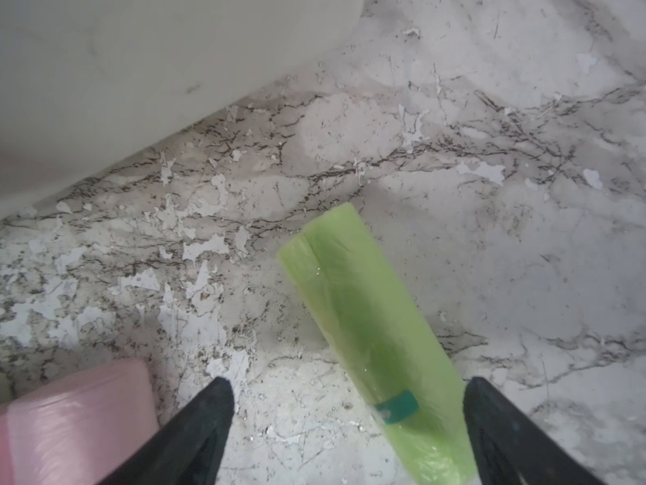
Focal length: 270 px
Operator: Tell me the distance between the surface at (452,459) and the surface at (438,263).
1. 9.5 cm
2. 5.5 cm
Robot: 1
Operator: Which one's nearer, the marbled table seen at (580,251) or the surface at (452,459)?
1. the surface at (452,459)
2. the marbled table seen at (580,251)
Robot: 1
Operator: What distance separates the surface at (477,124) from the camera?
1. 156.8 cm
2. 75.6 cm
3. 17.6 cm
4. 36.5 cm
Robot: 3
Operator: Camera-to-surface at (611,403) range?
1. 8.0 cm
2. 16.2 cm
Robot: 2
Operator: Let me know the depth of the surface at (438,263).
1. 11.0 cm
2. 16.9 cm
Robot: 2
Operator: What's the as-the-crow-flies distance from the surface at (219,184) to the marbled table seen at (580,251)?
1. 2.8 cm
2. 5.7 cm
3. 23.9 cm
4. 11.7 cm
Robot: 3
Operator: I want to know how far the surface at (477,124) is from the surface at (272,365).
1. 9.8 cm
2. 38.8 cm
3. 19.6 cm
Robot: 3
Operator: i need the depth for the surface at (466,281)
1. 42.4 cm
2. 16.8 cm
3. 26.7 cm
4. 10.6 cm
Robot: 2
